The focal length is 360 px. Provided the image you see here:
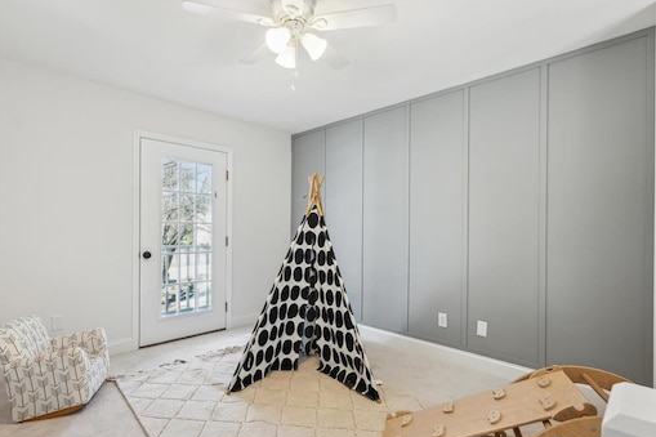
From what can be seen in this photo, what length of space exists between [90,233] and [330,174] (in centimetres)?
246

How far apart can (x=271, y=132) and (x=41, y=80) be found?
225 centimetres

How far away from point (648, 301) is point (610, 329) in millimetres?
292

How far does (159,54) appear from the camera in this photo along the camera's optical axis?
8.65 ft

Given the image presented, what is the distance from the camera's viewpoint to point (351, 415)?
7.09ft

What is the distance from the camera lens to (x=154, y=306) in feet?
11.3

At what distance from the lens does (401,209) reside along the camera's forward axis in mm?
3507

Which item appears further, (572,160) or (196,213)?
(196,213)

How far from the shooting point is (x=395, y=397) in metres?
2.41

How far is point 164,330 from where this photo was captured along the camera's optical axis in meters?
3.50

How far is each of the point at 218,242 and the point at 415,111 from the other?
2.47 m

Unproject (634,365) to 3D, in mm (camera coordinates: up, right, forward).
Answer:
(-932, 1940, 2237)

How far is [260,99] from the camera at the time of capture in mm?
3508

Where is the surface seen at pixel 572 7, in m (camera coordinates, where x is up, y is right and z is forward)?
(1.19, 1.38, 2.07)

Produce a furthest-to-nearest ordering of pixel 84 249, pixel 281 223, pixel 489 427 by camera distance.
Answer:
1. pixel 281 223
2. pixel 84 249
3. pixel 489 427

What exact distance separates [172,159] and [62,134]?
0.90 meters

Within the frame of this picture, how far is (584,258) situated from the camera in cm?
247

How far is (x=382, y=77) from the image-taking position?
9.88 feet

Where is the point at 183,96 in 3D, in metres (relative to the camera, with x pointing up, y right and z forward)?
(1.16, -1.37, 3.43)

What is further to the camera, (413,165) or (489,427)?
(413,165)

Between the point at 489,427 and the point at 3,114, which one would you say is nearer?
the point at 489,427

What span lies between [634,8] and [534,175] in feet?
3.58

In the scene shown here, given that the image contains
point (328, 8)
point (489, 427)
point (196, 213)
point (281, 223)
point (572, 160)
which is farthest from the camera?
point (281, 223)
